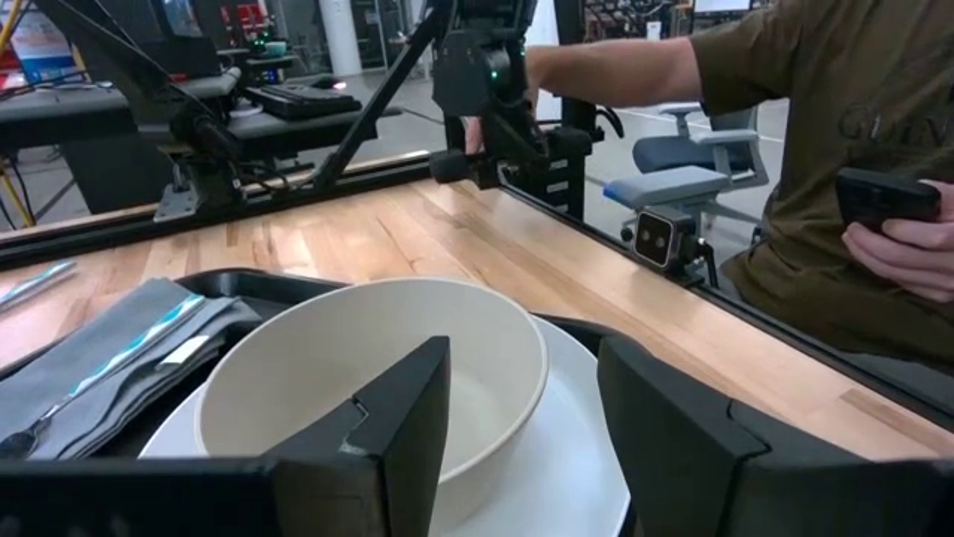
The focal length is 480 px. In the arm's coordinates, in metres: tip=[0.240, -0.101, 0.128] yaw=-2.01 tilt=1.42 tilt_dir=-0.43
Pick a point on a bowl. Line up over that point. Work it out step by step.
Bowl: at (319, 351)
Spot straight below the gripper: below the picture
Offset right in the picture ~ -0.124 m
Offset up in the picture ~ 0.164 m
Picture right, in the arm's axes = (cos(yaw), sin(yaw)) = (cos(-2.01), sin(-2.01)) = (-0.425, -0.905)
Picture up, in the arm's axes = (-sin(yaw), cos(yaw)) = (0.905, -0.425)
Move = offset right * picture right + offset up * picture up = -0.124 * (-0.425, -0.905) + 0.164 * (0.905, -0.425) = (0.201, 0.043) m
Target = tip + move = (0.240, -0.101) + (0.201, 0.043) = (0.441, -0.058) m
Length of the move = sqrt(0.201**2 + 0.043**2) = 0.206 m
Already lined up (within 0.02 m)? 0.206 >= 0.02, so no
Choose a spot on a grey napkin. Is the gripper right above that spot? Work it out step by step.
Grey napkin: at (97, 412)
Spot straight below the gripper: below the picture
Offset right in the picture ~ -0.276 m
Offset up in the picture ~ 0.147 m
Picture right, in the arm's axes = (cos(yaw), sin(yaw)) = (cos(-2.01), sin(-2.01)) = (-0.425, -0.905)
Picture up, in the arm's axes = (-sin(yaw), cos(yaw)) = (0.905, -0.425)
Move = offset right * picture right + offset up * picture up = -0.276 * (-0.425, -0.905) + 0.147 * (0.905, -0.425) = (0.250, 0.187) m
Target = tip + move = (0.240, -0.101) + (0.250, 0.187) = (0.490, 0.086) m
Length of the move = sqrt(0.250**2 + 0.187**2) = 0.312 m
Lined up (within 0.02 m)? 0.312 >= 0.02, so no
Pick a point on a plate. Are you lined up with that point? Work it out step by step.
Plate: at (561, 497)
Spot straight below the gripper: below the picture
Offset right in the picture ~ 0.020 m
Offset up in the picture ~ 0.076 m
Picture right, in the arm's axes = (cos(yaw), sin(yaw)) = (cos(-2.01), sin(-2.01)) = (-0.425, -0.905)
Picture up, in the arm's axes = (-sin(yaw), cos(yaw)) = (0.905, -0.425)
Move = offset right * picture right + offset up * picture up = 0.020 * (-0.425, -0.905) + 0.076 * (0.905, -0.425) = (0.060, -0.050) m
Target = tip + move = (0.240, -0.101) + (0.060, -0.050) = (0.300, -0.151) m
Length of the move = sqrt(0.060**2 + (-0.050)**2) = 0.078 m
Lined up (within 0.02 m)? 0.078 >= 0.02, so no
